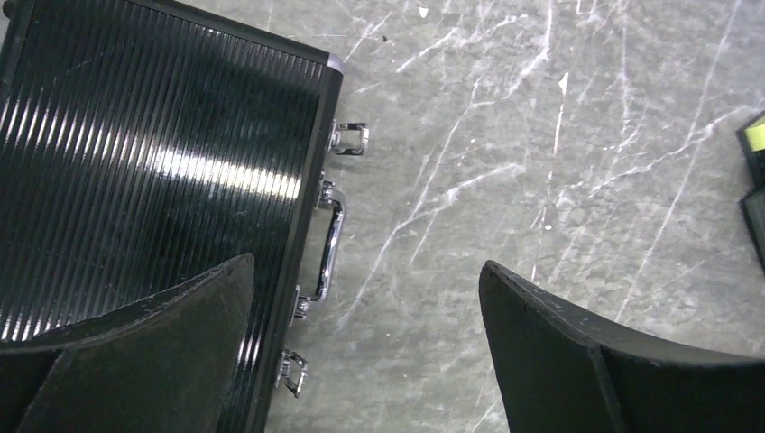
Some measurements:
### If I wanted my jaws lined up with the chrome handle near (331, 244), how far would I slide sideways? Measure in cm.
left: 3.9 cm

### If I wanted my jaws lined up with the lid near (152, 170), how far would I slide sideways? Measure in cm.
left: 14.5 cm

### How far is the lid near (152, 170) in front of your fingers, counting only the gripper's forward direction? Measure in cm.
roughly 10.3 cm

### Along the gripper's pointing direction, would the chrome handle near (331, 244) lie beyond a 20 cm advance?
no

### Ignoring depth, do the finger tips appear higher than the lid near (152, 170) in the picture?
no

